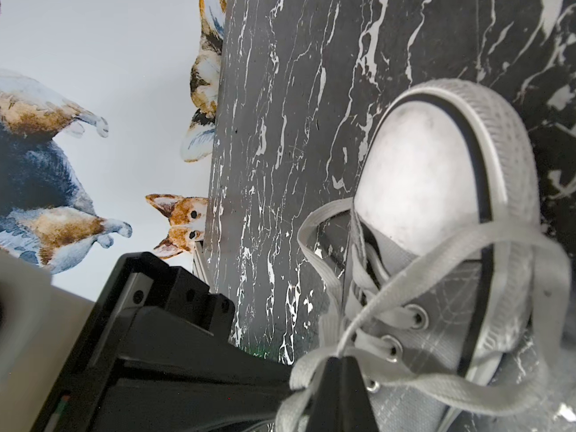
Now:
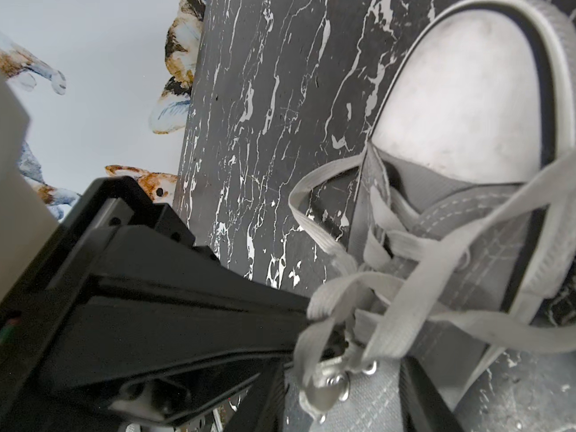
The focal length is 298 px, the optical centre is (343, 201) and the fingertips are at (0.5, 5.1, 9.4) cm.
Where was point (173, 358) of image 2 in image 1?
[183, 428]
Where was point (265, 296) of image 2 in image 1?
[256, 369]
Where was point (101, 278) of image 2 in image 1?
[125, 361]
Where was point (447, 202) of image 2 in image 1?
[407, 271]
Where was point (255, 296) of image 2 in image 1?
[247, 370]
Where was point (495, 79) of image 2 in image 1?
[438, 169]
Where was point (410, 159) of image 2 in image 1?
[378, 229]
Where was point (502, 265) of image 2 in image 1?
[456, 329]
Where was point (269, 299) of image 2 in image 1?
[259, 372]
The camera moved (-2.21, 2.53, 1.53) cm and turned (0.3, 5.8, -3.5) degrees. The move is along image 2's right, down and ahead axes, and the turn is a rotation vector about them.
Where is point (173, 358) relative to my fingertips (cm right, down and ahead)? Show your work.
Same point in image 1: (183, 428)
Lens distortion: small, but non-square pixels can throw off triangulation
Estimated depth ≈ 8.4 cm
Right of the camera ≈ -4.8 cm
Down from the camera ≈ 4.1 cm
From the fingertips = (right, down, depth) - fingertips = (-4.8, 4.1, 8.4) - (0.5, 5.1, 9.4) = (-5.3, -1.0, -1.0) cm
Between the fingers? no
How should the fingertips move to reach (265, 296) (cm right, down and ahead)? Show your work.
Same point in image 1: (256, 369)
Lens distortion: small, but non-square pixels can throw off triangulation
Estimated depth ≈ 10.0 cm
Right of the camera ≈ -2.6 cm
Down from the camera ≈ 2.9 cm
From the fingertips = (right, down, depth) - fingertips = (-2.6, 2.9, 10.0) - (0.5, 5.1, 9.4) = (-3.1, -2.2, 0.6) cm
Between the fingers? maybe
